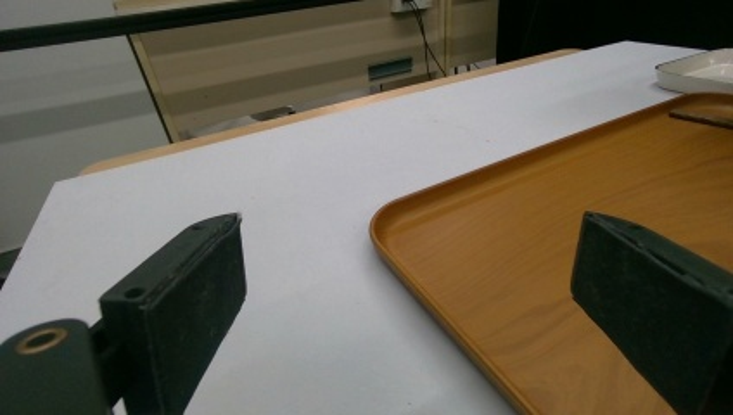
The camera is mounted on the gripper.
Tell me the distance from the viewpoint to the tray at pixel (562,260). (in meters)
0.199 meters
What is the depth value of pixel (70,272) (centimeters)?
23.2 centimeters
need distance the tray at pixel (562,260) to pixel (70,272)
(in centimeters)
29.1 centimeters
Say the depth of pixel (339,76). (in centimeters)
146.7 centimeters
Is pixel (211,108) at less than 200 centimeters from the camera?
yes
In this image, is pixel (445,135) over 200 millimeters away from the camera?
yes
